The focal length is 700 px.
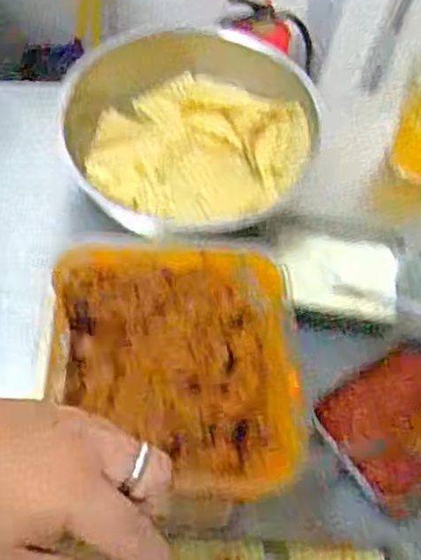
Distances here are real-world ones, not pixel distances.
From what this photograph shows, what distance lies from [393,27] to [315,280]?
0.862m

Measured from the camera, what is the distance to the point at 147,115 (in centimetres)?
73.3

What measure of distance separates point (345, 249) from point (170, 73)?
25.8cm

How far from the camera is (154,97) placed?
0.727 metres

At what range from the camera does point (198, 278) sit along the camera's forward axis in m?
0.526

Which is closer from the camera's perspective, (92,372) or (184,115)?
(92,372)

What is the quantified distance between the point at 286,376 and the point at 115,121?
35.1cm

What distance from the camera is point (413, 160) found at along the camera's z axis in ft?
2.475

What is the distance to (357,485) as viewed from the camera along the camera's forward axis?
1.931 feet

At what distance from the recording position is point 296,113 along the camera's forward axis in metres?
0.720

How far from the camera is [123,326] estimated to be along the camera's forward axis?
1.740 ft

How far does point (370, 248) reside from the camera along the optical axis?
2.329 ft

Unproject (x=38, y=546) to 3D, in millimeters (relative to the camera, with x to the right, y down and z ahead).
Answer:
(-84, 128, 353)

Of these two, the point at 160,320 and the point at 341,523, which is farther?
the point at 341,523

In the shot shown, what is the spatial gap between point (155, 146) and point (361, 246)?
0.233 metres

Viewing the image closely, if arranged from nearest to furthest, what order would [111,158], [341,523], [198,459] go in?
[198,459] → [341,523] → [111,158]

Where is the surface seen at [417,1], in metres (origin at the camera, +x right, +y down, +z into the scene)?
(0.392, -0.529, 1.320)

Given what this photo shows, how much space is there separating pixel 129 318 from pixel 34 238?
215 millimetres

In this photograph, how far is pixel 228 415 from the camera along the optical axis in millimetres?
491

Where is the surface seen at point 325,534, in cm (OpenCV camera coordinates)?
(8.6, 19.2, 57.8)

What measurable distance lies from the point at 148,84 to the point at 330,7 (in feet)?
2.708

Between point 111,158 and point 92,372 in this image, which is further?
point 111,158

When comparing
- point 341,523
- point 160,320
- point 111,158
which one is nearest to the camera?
point 160,320
